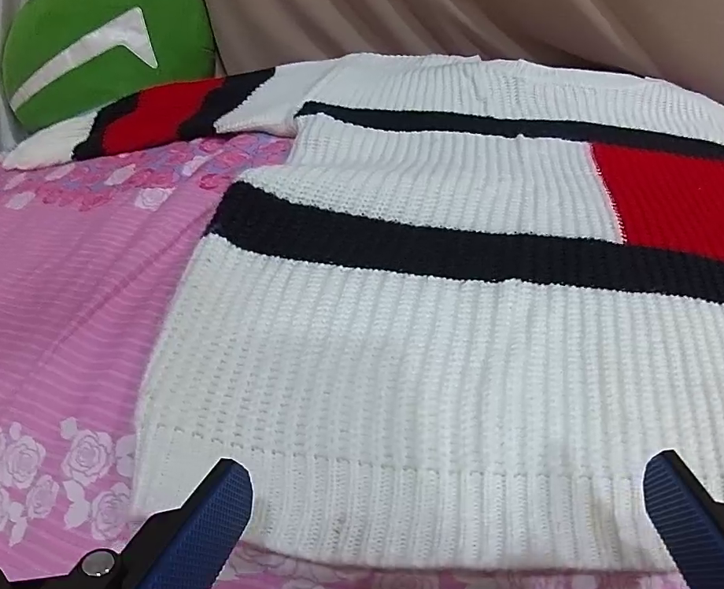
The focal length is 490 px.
[request] How far off is the green plush cushion from whoever took this picture?
[reply] 54.6 cm
[request] Which is the closer of the two, the small white knit sweater near (446,349) or the point at (251,266)?
[reply] the small white knit sweater near (446,349)
[request] Kindly provide the distance between the point at (434,91) and the point at (467,356).
[reply] 31.7 cm
